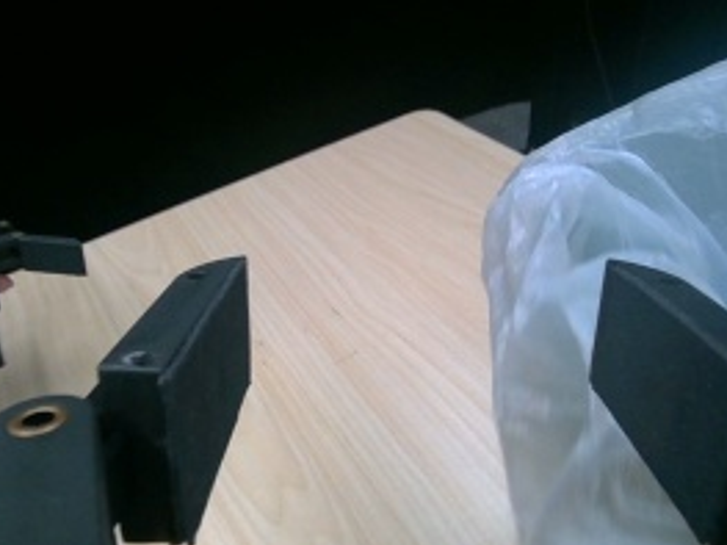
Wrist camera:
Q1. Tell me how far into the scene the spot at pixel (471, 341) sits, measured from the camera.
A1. approximately 40.6 centimetres

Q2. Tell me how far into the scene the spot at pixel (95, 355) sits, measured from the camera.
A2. approximately 44.1 centimetres

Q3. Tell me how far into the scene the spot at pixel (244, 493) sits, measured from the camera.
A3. approximately 34.2 centimetres

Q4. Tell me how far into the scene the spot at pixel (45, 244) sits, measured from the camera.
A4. approximately 38.5 centimetres

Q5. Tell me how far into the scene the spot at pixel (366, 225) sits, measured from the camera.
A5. approximately 51.9 centimetres

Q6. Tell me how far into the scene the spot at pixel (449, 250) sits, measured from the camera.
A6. approximately 47.9 centimetres

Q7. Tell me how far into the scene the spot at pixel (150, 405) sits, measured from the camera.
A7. approximately 6.6 centimetres

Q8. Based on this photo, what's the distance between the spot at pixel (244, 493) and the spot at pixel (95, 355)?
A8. approximately 17.5 centimetres

